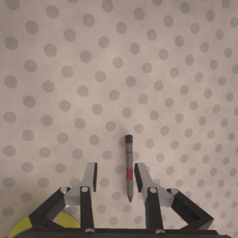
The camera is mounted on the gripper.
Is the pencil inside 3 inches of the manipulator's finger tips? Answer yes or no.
yes
